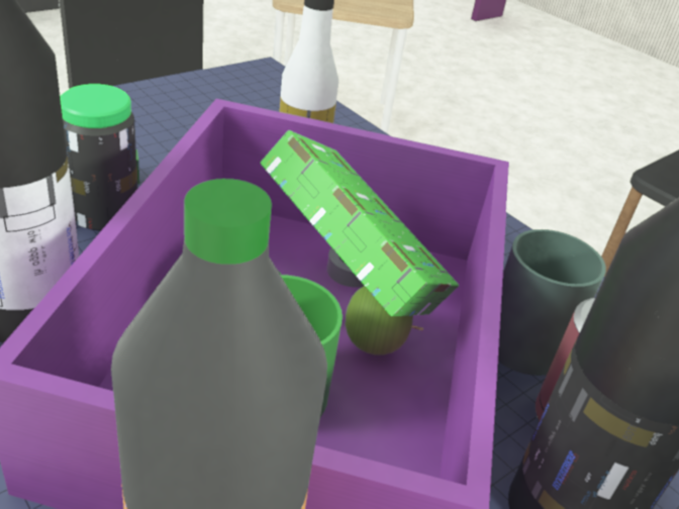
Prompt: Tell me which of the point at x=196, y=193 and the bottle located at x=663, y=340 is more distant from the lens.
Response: bottle located at x=663, y=340

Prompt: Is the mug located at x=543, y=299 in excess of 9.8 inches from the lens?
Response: Yep

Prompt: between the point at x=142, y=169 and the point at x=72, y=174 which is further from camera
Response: point at x=142, y=169

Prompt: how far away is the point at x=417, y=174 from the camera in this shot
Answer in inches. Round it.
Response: 28

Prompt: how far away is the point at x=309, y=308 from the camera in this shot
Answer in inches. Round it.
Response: 23

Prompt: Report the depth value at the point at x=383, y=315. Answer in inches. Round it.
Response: 24

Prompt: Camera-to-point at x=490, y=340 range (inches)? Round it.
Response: 20

